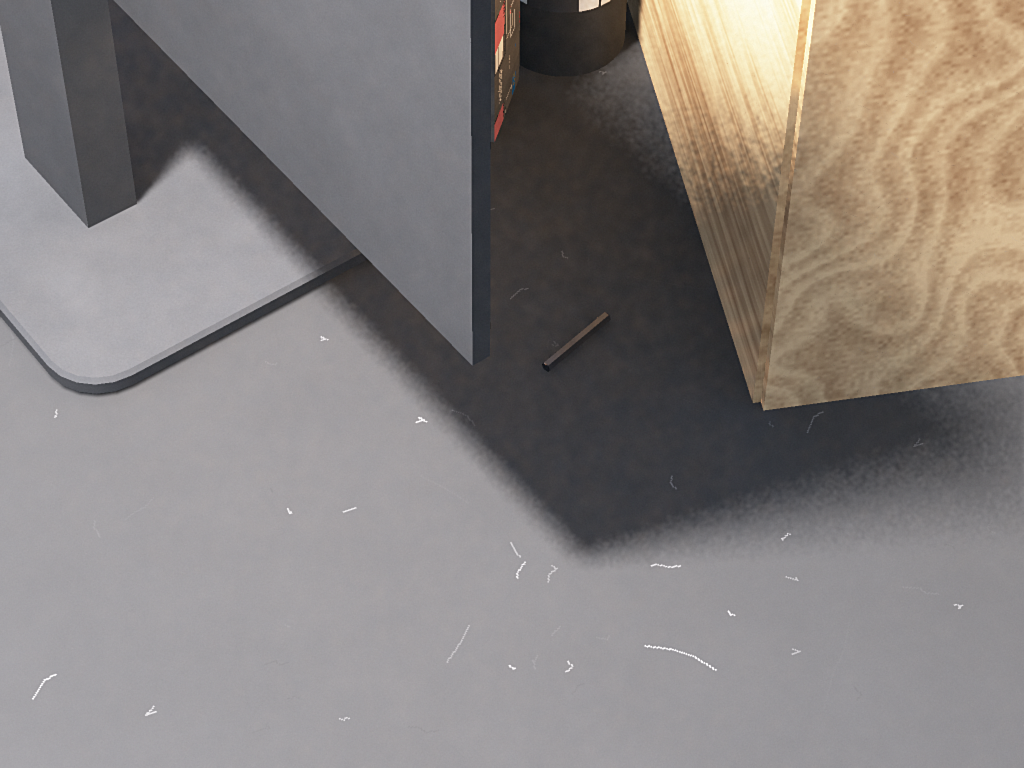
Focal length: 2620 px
Tell me how far into the scene the spot at [691, 522] sits, measured from the camera.
a) 106.4 cm b) 451.0 cm c) 278.7 cm d) 172.2 cm
a
Tell me how far into the scene the spot at [834, 321] sits, measured from the camera.
a) 106.6 cm b) 33.4 cm c) 59.7 cm d) 18.7 cm
a
Tell me how far into the scene the spot at [136, 139] sits, measured from the camera.
a) 68.4 cm b) 39.3 cm c) 22.6 cm d) 119.0 cm
d
